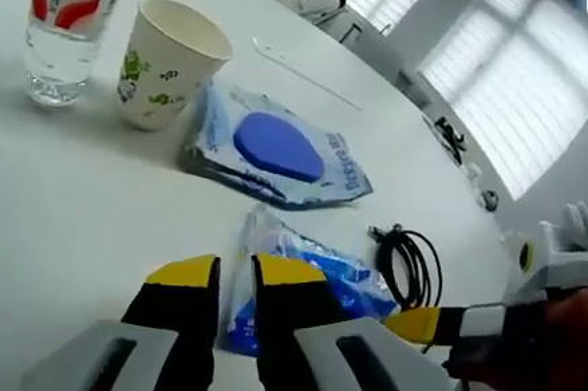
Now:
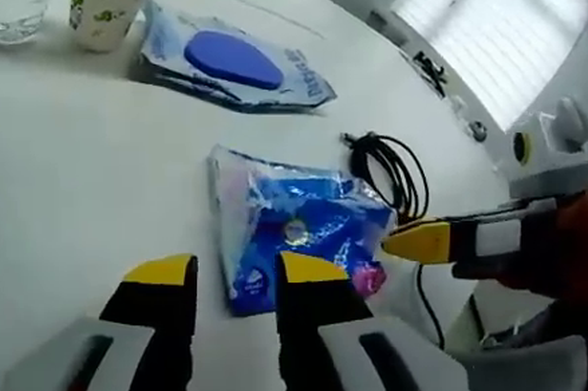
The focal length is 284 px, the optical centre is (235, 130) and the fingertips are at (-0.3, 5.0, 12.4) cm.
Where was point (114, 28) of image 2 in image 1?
[168, 110]
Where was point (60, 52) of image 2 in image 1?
[106, 125]
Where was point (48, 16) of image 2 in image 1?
[94, 77]
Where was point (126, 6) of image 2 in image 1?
[185, 92]
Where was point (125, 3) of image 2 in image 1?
[184, 89]
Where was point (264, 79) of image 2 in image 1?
[307, 172]
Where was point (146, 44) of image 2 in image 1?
[201, 135]
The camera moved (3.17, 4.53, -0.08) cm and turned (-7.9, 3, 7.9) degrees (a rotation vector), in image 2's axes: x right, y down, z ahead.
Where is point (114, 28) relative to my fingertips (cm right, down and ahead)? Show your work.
Same point in image 1: (168, 110)
Lens distortion: too large to triangulate
Depth by eye ≈ 19.4 cm
Right of the camera ≈ -9.3 cm
Down from the camera ≈ -7.8 cm
From the fingertips = (right, down, depth) - fingertips = (-9.3, -7.8, 19.4) - (-0.3, 5.0, 12.4) = (-9.0, -12.8, 7.0) cm
Would the fingertips close on that exact spot? no
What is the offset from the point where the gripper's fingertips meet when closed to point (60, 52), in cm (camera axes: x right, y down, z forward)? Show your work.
Same point in image 1: (106, 125)
Lens distortion: too large to triangulate
Depth by eye ≈ 18.7 cm
Right of the camera ≈ -13.8 cm
Down from the camera ≈ -6.1 cm
From the fingertips = (right, down, depth) - fingertips = (-13.8, -6.1, 18.7) - (-0.3, 5.0, 12.4) = (-13.5, -11.1, 6.3) cm
Would the fingertips close on that exact spot? no
